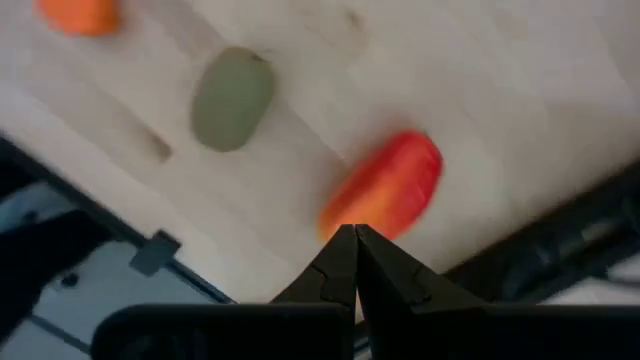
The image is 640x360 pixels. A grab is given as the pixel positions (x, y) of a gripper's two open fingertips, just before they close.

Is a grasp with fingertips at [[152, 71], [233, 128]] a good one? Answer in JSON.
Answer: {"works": false, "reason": "finger_hits_object"}

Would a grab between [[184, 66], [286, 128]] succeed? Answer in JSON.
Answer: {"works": true}

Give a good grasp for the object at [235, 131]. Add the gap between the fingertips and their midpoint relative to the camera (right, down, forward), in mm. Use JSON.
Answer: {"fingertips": [[195, 69], [275, 125]], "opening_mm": 65, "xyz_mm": [-58, -58, 226]}

